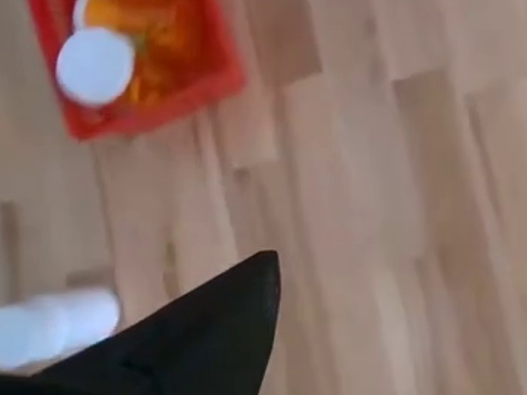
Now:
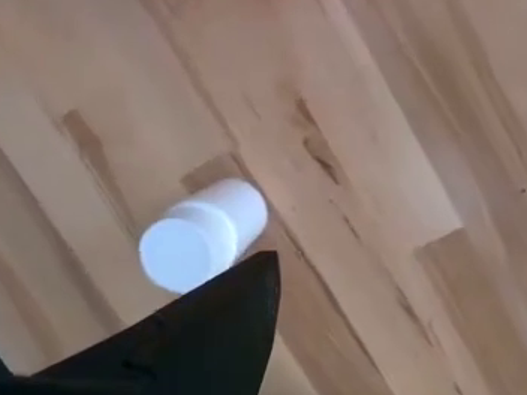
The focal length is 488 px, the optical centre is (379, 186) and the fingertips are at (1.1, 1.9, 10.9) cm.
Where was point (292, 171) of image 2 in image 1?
[147, 293]
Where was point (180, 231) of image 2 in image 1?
[20, 321]
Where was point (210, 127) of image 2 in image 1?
[100, 245]
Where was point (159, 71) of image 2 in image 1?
[82, 192]
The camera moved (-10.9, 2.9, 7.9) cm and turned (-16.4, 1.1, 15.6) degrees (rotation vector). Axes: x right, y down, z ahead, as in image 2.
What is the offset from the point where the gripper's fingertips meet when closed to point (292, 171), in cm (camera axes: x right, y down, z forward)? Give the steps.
Match in image 1: (147, 293)
Lens distortion: small
Corrected for the turn = (147, 293) rotated by (16.4, -1.1, -15.6) degrees = (162, 211)
Parallax in x = 162 − 292 = -130 px
Pixels from centre = 162 − 379 = -217 px
Depth = (focal length × move right − pixels from centre × move ahead) / parallax = (488 × (-10.9) − (-217) × 7.9) / (-130) = (-5319.2 − (-1714.3)) / (-130) = -3604.9 / (-130) = 27.7 cm
Right of the camera = (x − centre x) × depth / focal length = (292 − 379) × 27.7 / 488 = -4.9 cm
Down from the camera = (y − centre y) × depth / focal length = (171 − 186) × 27.7 / 488 = -0.9 cm
From the fingertips = (right, down, depth) − fingertips = (-4.9, -0.9, 27.7) − (1.1, 1.9, 10.9) = (-6.0, -2.8, 16.8) cm
Is that point where the fingertips would close? no
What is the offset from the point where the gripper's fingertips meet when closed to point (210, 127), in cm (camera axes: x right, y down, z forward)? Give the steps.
Match in image 1: (100, 245)
Lens distortion: small
Corrected for the turn = (100, 245) rotated by (16.4, -1.1, -15.6) degrees = (99, 180)
Parallax in x = 99 − 210 = -111 px
Pixels from centre = 99 − 379 = -280 px
Depth = (focal length × move right − pixels from centre × move ahead) / parallax = (488 × (-10.9) − (-280) × 7.9) / (-111) = (-5319.2 − (-2212)) / (-111) = -3107.2 / (-111) = 28.0 cm
Right of the camera = (x − centre x) × depth / focal length = (210 − 379) × 28.0 / 488 = -9.7 cm
Down from the camera = (y − centre y) × depth / focal length = (127 − 186) × 28.0 / 488 = -3.4 cm
From the fingertips = (right, down, depth) − fingertips = (-9.7, -3.4, 28.0) − (1.1, 1.9, 10.9) = (-10.8, -5.3, 17.1) cm
Is that point where the fingertips would close? no
